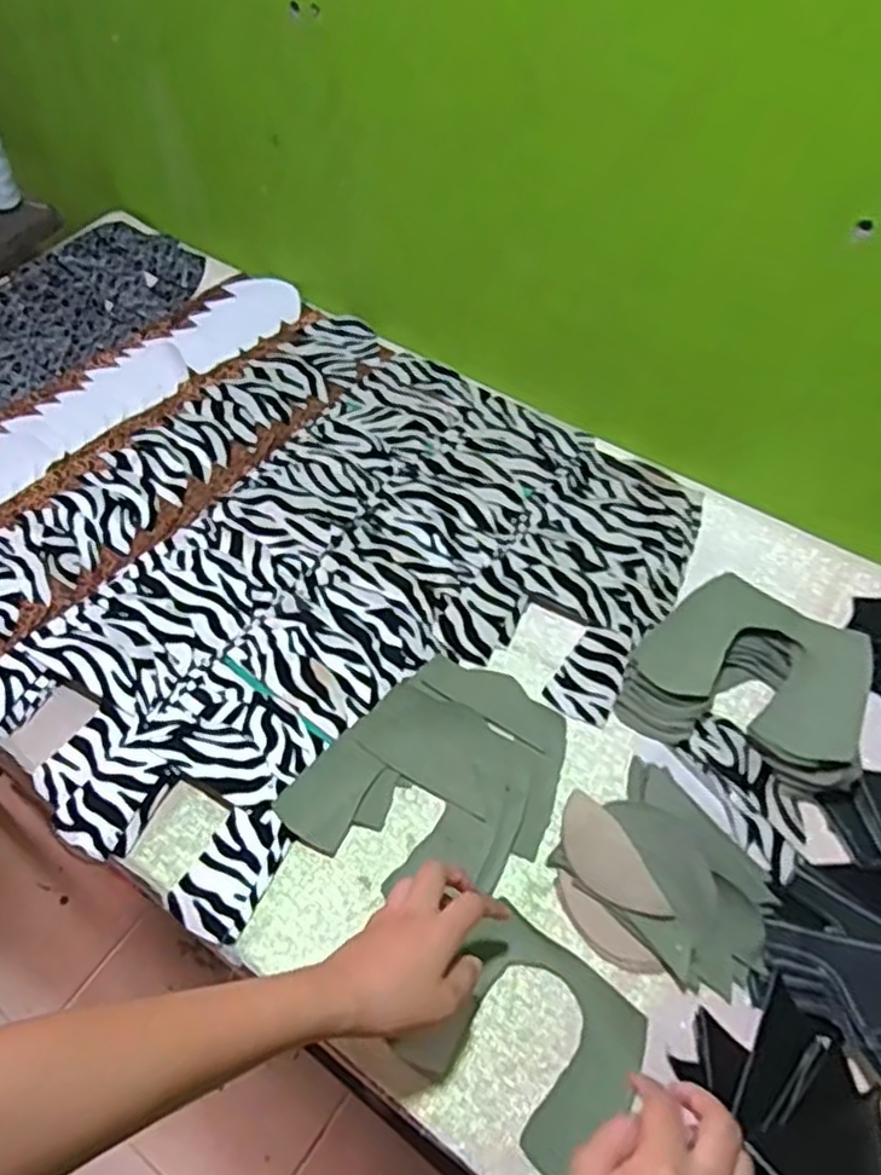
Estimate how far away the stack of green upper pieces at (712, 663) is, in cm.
64.0
